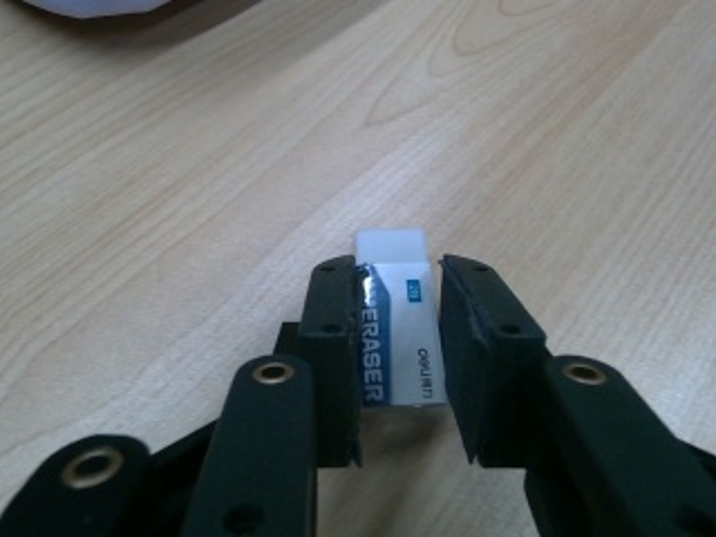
> From where this photo was taken, how far away is the small white eraser at column 392, row 336?
9.3 cm
> Say whether the spot at pixel column 529, row 397 is located less than 5 cm from the camera that shot this.
No
> Distance, the small white eraser at column 392, row 336 to the spot at pixel column 432, row 220?
4.9 cm
> What's the distance between the spot at pixel column 347, row 336 and the spot at pixel column 350, row 119?
9.5 cm
